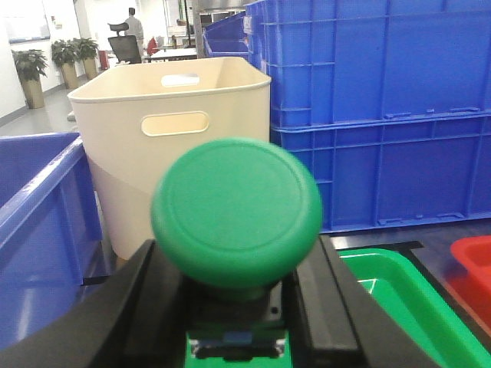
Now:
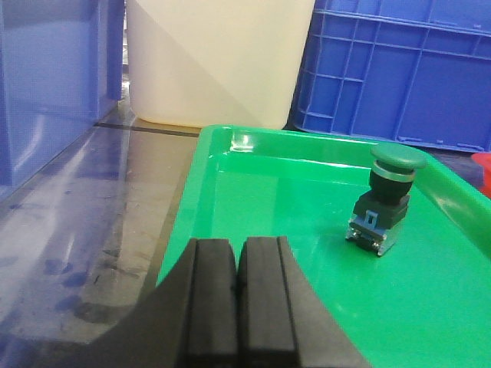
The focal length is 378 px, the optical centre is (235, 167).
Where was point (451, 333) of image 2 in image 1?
out of view
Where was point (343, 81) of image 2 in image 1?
hidden
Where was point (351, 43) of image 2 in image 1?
[312, 151]
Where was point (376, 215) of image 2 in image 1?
out of view
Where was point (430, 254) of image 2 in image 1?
out of view
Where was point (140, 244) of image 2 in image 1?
out of view
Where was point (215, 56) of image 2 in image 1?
hidden
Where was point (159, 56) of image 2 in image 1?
[131, 208]
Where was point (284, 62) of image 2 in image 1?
hidden
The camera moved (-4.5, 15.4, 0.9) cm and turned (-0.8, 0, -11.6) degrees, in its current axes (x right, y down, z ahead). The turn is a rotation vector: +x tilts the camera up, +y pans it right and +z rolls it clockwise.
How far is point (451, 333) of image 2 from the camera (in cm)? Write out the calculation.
Match in image 1: out of view, so can't triangulate
Depth by eye ≈ 21.4 cm
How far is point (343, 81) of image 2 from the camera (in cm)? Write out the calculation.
Match in image 1: hidden, so can't triangulate
Depth by eye ≈ 51.2 cm
